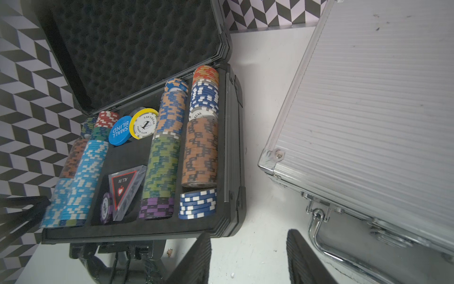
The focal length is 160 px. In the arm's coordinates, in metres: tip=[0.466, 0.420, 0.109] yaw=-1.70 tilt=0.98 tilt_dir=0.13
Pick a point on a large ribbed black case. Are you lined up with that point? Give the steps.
Large ribbed black case: at (122, 45)
Spot straight below the gripper: (262, 234)
Offset right in the image ≈ -0.222 m
Offset up in the image ≈ 0.294 m
Image right, in the arm's axes = (cos(yaw), sin(yaw)) = (cos(-1.70), sin(-1.70)) = (-0.129, -0.992)
Image up, in the arm's axes = (-sin(yaw), cos(yaw)) = (0.992, -0.129)
Move = offset right × image right + offset up × image up = -0.222 × (-0.129, -0.992) + 0.294 × (0.992, -0.129) = (0.320, 0.182) m
New position = tip + move = (0.466, 0.420) + (0.320, 0.182) = (0.786, 0.602) m
Distance to move = √(0.320² + 0.182²) = 0.368 m
Lined up (within 0.02 m)? 0.368 ≥ 0.02, so no
